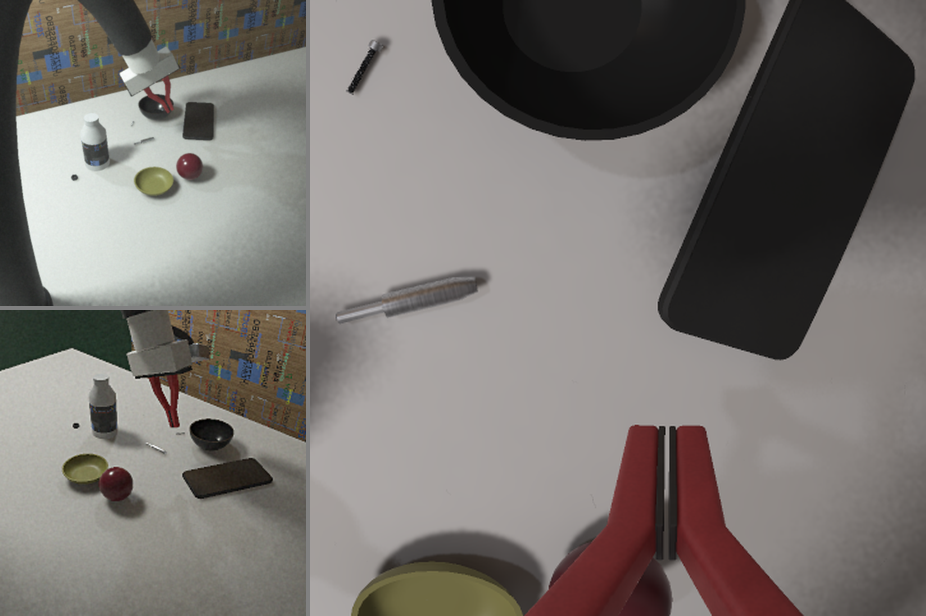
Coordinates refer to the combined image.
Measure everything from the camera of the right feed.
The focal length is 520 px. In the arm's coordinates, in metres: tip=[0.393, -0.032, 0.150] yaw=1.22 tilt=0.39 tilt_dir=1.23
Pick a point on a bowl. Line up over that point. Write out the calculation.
Bowl: at (434, 593)
Where the gripper would land: (577, 308)
Error right in the image ≈ -0.084 m
Error up in the image ≈ -0.132 m
Image right, in the arm's axes = (cos(yaw), sin(yaw)) = (cos(1.22), sin(1.22)) = (0.344, 0.939)
Image up, in the arm's axes = (-sin(yaw), cos(yaw)) = (-0.939, 0.344)
Move = error right × image right + error up × image up = -0.084 × (0.344, 0.939) + (-0.132) × (-0.939, 0.344) = (0.095, -0.124) m
Goal = tip + move = (0.393, -0.032) + (0.095, -0.124) = (0.488, -0.156) m
Distance to move = √(0.095² + (-0.124)²) = 0.156 m
Lined up before the move (within 0.02 m)? 0.156 ≥ 0.02, so no
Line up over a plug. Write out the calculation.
Plug: at (414, 299)
Where the gripper would land: (577, 308)
Error right in the image ≈ -0.057 m
Error up in the image ≈ 0.014 m
Image right, in the arm's axes = (cos(yaw), sin(yaw)) = (cos(1.22), sin(1.22)) = (0.344, 0.939)
Image up, in the arm's axes = (-sin(yaw), cos(yaw)) = (-0.939, 0.344)
Move = error right × image right + error up × image up = -0.057 × (0.344, 0.939) + 0.014 × (-0.939, 0.344) = (-0.033, -0.049) m
Goal = tip + move = (0.393, -0.032) + (-0.033, -0.049) = (0.360, -0.081) m
Distance to move = √((-0.033)² + (-0.049)²) = 0.059 m
Lined up before the move (within 0.02 m)? 0.059 ≥ 0.02, so no
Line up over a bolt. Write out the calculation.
Bolt: at (364, 64)
Where the gripper would land: (577, 308)
Error right in the image ≈ -0.067 m
Error up in the image ≈ 0.090 m
Image right, in the arm's axes = (cos(yaw), sin(yaw)) = (cos(1.22), sin(1.22)) = (0.344, 0.939)
Image up, in the arm's axes = (-sin(yaw), cos(yaw)) = (-0.939, 0.344)
Move = error right × image right + error up × image up = -0.067 × (0.344, 0.939) + 0.090 × (-0.939, 0.344) = (-0.108, -0.032) m
Goal = tip + move = (0.393, -0.032) + (-0.108, -0.032) = (0.285, -0.064) m
Distance to move = √((-0.108)² + (-0.032)²) = 0.113 m
Lined up before the move (within 0.02 m)? 0.113 ≥ 0.02, so no
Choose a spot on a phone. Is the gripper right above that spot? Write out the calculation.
Phone: at (790, 181)
Where the gripper would land: (577, 308)
Error right in the image ≈ 0.083 m
Error up in the image ≈ 0.044 m
Image right, in the arm's axes = (cos(yaw), sin(yaw)) = (cos(1.22), sin(1.22)) = (0.344, 0.939)
Image up, in the arm's axes = (-sin(yaw), cos(yaw)) = (-0.939, 0.344)
Move = error right × image right + error up × image up = 0.083 × (0.344, 0.939) + 0.044 × (-0.939, 0.344) = (-0.013, 0.093) m
Goal = tip + move = (0.393, -0.032) + (-0.013, 0.093) = (0.380, 0.061) m
Distance to move = √((-0.013)² + 0.093²) = 0.094 m
Lined up (within 0.02 m)? 0.094 ≥ 0.02, so no
